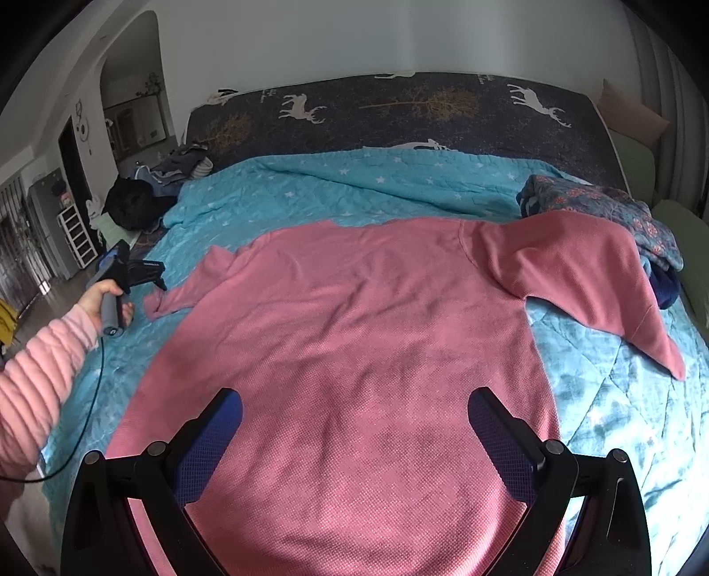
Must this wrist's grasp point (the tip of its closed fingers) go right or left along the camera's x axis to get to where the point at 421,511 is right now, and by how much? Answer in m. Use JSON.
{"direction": "right", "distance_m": 0.038}

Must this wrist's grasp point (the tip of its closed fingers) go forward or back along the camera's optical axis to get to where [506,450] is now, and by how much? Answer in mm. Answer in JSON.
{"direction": "back", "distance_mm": 58}

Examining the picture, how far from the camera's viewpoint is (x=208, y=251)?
383 millimetres

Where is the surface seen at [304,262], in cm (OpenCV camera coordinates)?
(-6.2, -5.7, 31.9)

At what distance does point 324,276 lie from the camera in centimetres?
29.7

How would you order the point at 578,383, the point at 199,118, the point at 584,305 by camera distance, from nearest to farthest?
the point at 578,383
the point at 584,305
the point at 199,118

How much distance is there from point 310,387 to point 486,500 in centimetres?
15.1

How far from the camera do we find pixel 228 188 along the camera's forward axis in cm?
80.6

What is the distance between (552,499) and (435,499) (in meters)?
0.114

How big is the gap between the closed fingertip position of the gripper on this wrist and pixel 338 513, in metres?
0.088

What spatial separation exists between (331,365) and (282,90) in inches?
49.66

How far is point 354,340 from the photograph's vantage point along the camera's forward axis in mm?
232

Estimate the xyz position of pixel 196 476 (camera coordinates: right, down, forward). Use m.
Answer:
(-0.049, 0.051, 0.062)

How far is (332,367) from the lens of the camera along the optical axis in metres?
0.212

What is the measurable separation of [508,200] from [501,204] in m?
0.023

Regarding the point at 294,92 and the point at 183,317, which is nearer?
the point at 183,317

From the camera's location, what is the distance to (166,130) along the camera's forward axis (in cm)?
233.2

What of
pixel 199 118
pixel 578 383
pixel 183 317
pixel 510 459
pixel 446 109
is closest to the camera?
pixel 510 459

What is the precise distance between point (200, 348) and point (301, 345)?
10.9 cm

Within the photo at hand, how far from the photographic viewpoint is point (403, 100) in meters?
0.766

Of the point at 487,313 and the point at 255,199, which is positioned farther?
the point at 255,199

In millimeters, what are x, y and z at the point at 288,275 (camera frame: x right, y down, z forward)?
(-77, -40, 304)

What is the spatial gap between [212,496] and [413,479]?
13.9cm

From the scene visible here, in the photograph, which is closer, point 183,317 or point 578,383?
point 578,383

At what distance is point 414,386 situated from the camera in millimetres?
194

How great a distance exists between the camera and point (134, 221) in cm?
76.3

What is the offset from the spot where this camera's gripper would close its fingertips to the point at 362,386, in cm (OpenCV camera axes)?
(0.4, 2.0, 7.0)
